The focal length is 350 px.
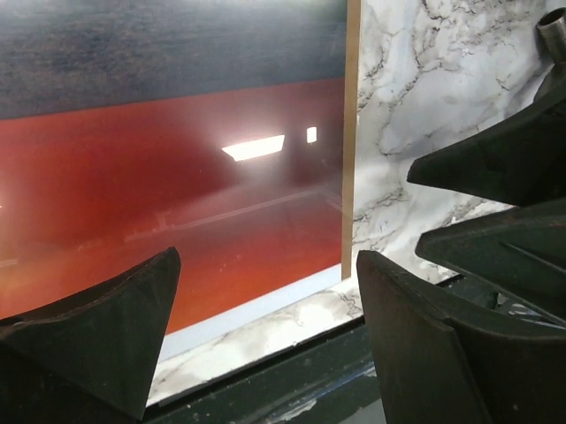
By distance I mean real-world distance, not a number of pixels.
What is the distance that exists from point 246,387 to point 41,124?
226 mm

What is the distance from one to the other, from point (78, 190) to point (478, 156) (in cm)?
22.4

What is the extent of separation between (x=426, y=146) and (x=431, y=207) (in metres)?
0.060

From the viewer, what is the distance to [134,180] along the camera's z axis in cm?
16.4

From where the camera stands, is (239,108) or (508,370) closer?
(508,370)

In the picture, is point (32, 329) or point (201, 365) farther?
point (201, 365)

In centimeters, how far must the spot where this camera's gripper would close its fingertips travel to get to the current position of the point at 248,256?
7.0

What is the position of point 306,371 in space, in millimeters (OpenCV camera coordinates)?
(18, 136, 301)

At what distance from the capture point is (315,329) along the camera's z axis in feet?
0.926

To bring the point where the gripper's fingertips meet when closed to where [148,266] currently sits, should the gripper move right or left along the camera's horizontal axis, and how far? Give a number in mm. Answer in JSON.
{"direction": "left", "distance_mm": 42}

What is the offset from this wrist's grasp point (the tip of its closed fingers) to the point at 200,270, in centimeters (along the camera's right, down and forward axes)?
(-4.3, 1.3, 5.4)

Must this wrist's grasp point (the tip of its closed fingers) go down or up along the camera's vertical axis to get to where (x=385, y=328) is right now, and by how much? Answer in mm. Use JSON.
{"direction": "down", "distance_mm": 17}

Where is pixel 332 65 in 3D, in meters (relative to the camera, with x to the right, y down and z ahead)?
(0.026, -0.084, 0.192)

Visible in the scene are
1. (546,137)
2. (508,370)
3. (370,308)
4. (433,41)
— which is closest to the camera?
(508,370)

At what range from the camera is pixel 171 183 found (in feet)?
0.567

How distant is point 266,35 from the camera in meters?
0.168

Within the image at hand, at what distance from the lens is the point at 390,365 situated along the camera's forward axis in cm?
10.7

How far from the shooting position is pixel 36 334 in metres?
0.064

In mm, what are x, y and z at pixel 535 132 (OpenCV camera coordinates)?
(146, -49, 200)

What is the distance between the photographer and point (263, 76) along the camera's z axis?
17.5 cm

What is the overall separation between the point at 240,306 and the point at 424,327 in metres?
0.165

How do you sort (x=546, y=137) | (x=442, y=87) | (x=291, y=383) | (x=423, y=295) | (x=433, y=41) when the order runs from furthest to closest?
(x=291, y=383) → (x=442, y=87) → (x=433, y=41) → (x=546, y=137) → (x=423, y=295)

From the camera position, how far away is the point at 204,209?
0.616 feet

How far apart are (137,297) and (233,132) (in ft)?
0.333

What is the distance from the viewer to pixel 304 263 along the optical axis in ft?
0.799

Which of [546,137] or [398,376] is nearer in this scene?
[398,376]

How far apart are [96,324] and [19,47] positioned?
11.0cm
